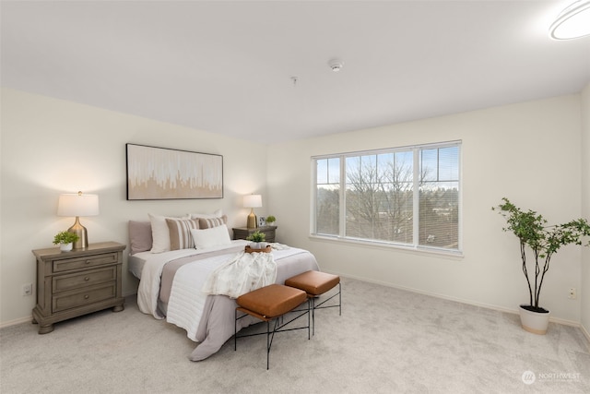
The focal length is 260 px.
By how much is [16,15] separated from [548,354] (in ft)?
15.6

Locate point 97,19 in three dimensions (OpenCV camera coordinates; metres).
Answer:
(-1.28, -1.14, 1.71)

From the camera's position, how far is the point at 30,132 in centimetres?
290

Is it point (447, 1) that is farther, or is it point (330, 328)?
point (330, 328)

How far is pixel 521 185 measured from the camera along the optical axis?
122 inches

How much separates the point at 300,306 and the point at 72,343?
2309 millimetres

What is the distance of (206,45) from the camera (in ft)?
6.57

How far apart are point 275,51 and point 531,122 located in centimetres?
306

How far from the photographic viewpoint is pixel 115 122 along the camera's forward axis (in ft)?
11.6

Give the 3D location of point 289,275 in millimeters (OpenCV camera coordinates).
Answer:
(-70, 917, 3096)

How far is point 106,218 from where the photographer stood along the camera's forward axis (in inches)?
136

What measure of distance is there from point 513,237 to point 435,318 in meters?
1.36

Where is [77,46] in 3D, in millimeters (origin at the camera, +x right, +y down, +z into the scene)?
(-1653, -1144, 2014)

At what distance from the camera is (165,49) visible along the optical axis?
2047 mm

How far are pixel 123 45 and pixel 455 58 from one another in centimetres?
261

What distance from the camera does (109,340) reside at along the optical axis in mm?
2490

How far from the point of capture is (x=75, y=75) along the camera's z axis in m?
2.49

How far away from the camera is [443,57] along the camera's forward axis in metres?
2.13

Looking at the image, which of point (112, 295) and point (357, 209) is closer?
point (112, 295)

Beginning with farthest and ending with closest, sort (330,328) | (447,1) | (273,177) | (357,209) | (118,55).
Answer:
1. (273,177)
2. (357,209)
3. (330,328)
4. (118,55)
5. (447,1)

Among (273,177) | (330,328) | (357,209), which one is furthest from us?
(273,177)

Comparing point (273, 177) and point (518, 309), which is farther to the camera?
point (273, 177)

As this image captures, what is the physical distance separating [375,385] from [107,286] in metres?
2.98
